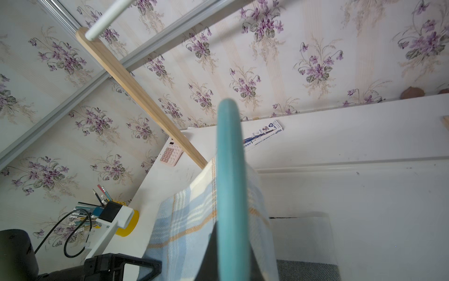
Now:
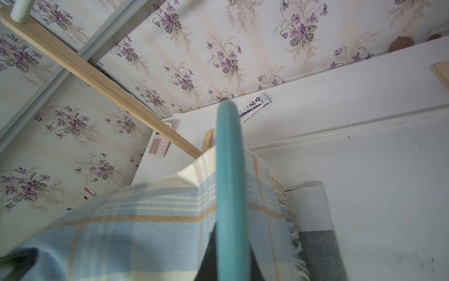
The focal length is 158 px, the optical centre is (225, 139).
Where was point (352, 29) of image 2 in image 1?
[365, 74]
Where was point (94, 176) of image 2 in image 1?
[106, 175]
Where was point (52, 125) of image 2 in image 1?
[81, 123]
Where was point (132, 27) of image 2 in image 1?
[167, 49]
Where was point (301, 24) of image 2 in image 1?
[318, 64]
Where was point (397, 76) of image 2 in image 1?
[407, 122]
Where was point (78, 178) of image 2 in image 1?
[92, 175]
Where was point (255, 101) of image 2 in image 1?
[268, 126]
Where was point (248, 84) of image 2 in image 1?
[262, 110]
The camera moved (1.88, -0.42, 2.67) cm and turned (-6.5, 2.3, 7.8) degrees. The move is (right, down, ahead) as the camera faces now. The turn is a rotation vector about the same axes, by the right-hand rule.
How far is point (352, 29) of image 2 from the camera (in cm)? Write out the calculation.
In image 1: (365, 74)
Lens distortion: small, but non-square pixels can throw off triangulation
Depth ≈ 40.2 cm
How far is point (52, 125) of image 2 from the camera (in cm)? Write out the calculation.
In image 1: (81, 123)
Lens distortion: small
Without the rotation = (81, 123) rotated by (6.5, -2.3, -7.8) degrees = (65, 125)
Parallax in x = 65 - 52 = 13 px
Pixels from centre = 65 - 225 = -160 px
Depth = (focal length · move right - pixels from centre · move ahead) / parallax = (158 · 1.88 - (-160) · 2.67) / 13 = (297.04 - (-427.2)) / 13 = 724.24 / 13 = 55.7 cm
